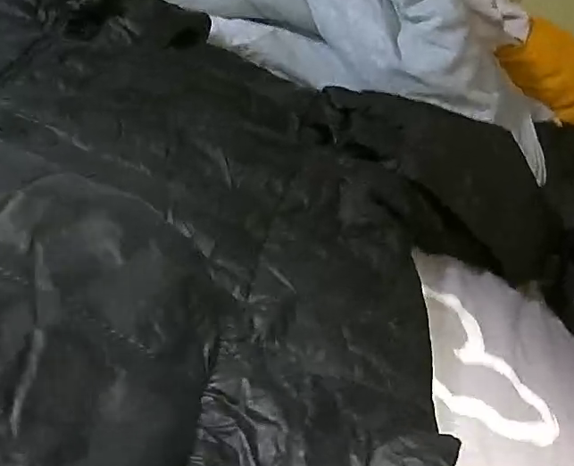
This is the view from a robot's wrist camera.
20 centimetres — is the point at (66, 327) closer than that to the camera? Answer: yes
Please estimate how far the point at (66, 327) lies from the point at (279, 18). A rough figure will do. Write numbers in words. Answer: sixty-four centimetres
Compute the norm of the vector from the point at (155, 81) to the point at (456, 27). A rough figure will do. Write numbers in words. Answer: forty-three centimetres
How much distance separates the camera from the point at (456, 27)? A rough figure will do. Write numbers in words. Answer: sixty-four centimetres
